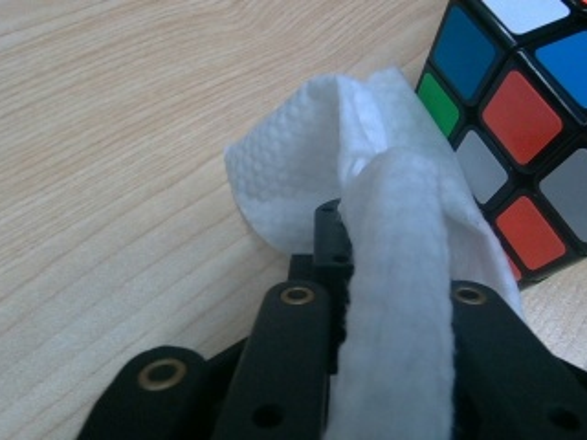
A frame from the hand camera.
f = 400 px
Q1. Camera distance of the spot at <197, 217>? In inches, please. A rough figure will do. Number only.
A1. 5

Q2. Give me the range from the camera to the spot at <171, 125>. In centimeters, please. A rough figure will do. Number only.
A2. 13

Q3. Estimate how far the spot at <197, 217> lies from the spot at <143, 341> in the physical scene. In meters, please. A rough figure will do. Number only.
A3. 0.04

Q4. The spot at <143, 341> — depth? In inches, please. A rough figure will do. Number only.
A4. 4

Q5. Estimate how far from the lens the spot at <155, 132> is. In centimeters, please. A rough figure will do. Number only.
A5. 13

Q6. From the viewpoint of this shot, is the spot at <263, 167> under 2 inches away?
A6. no

